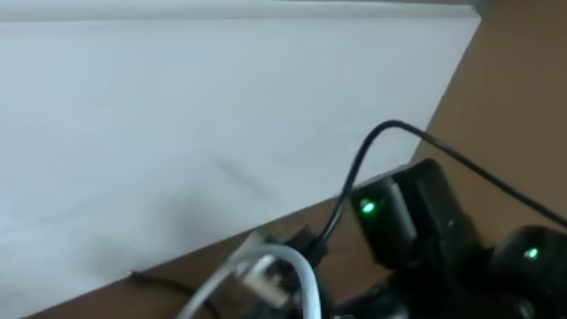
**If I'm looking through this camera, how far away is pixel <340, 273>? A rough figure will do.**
Maybe 75 centimeters.

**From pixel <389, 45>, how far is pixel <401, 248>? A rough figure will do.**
That's roughly 46 centimeters.

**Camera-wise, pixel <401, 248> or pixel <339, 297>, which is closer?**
It looks like pixel <401, 248> is nearer.

